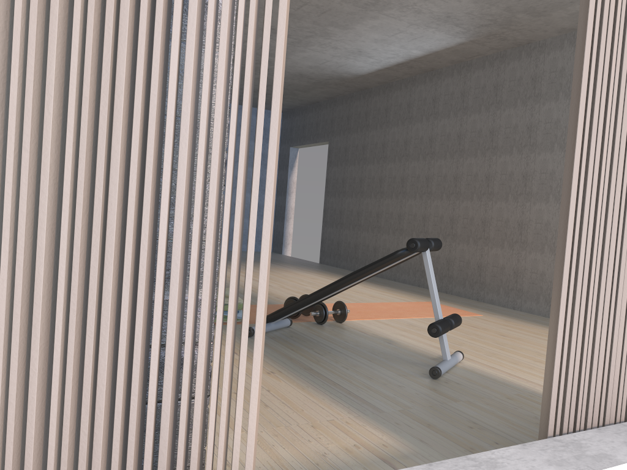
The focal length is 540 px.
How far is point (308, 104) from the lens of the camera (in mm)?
9747

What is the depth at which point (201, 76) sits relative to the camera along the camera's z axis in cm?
151

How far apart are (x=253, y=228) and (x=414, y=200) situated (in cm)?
621

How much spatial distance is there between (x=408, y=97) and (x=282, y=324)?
453 centimetres

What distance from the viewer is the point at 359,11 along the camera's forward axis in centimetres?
510

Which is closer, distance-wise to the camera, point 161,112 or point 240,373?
point 161,112

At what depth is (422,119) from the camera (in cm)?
704

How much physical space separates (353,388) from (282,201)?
801 centimetres

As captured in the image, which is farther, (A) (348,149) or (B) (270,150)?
(A) (348,149)

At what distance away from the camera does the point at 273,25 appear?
5.68 m

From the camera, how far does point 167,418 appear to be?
1.01m

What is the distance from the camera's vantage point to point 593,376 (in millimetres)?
1657

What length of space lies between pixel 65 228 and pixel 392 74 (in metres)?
6.84

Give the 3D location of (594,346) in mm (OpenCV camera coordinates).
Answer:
(858, 339, 1655)

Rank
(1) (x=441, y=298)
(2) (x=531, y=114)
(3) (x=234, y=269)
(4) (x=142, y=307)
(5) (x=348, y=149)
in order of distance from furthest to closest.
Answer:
(5) (x=348, y=149) > (1) (x=441, y=298) > (2) (x=531, y=114) > (3) (x=234, y=269) > (4) (x=142, y=307)

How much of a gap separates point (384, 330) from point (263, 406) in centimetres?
191

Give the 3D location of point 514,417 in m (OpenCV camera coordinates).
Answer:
(0.90, 0.82, 2.44)

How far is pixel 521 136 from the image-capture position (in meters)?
5.66

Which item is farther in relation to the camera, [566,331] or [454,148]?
[454,148]

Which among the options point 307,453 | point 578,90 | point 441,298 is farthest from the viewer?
point 441,298

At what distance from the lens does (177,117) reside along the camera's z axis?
1491 millimetres

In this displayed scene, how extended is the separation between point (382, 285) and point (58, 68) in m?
6.14

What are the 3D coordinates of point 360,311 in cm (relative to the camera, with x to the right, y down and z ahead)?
(42, 68, 481)
